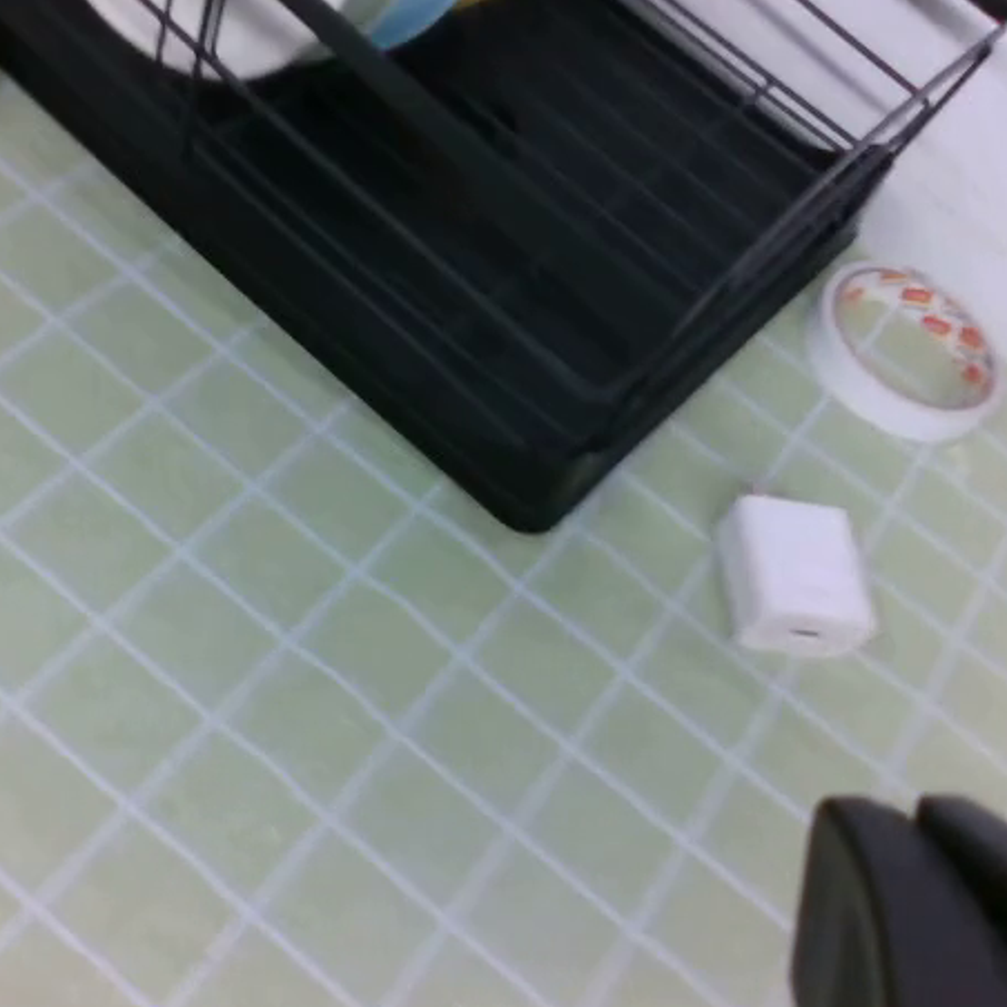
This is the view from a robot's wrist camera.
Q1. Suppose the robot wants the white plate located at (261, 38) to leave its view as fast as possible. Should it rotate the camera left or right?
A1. right

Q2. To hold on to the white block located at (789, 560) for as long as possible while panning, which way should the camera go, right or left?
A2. right

